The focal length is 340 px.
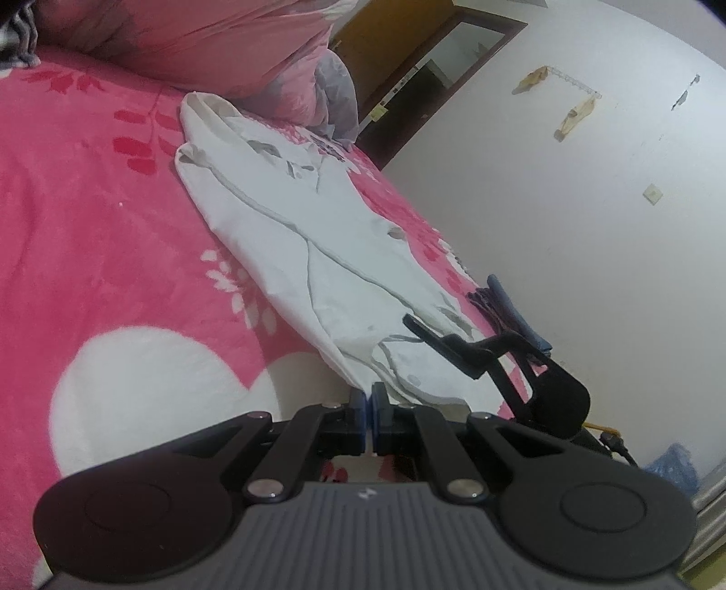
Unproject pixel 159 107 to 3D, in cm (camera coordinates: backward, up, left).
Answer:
(-34.0, 28.0, 28.2)

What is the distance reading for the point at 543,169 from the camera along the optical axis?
1.51m

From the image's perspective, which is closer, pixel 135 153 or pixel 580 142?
pixel 135 153

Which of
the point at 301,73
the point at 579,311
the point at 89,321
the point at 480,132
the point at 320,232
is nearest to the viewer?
the point at 89,321

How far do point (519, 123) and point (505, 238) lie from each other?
744 millimetres

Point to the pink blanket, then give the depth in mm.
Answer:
(91, 226), 157 mm

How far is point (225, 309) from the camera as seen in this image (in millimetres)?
204

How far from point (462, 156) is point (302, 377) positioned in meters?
2.02

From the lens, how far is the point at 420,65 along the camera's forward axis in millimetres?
2464

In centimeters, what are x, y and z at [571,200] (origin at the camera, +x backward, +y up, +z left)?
(-140.6, 55.2, -104.1)

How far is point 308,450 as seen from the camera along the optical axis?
0.247 ft

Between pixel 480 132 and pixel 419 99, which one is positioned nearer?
pixel 480 132

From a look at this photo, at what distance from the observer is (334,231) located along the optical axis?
0.41 m

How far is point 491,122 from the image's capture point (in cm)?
173.8

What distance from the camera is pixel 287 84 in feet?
1.86

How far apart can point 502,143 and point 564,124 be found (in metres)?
0.41

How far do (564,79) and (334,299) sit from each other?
216.1 cm

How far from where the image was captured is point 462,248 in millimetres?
1793
